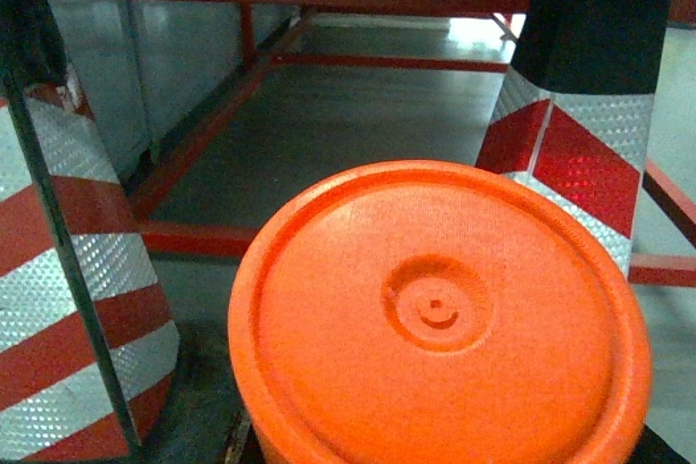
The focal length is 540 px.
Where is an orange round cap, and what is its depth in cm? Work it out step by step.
Position in the image: (439, 349)
Edges: (232, 348), (647, 348)
Apparent size = 647 - 232 = 415 px
Actual size ≈ 4.9 cm
Depth = focal length × actual size / apparent size = 540 × 4.9 / 415 = 6.4 cm
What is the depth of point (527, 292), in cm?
6.5
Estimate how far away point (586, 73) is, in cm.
44.3
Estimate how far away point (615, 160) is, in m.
0.47
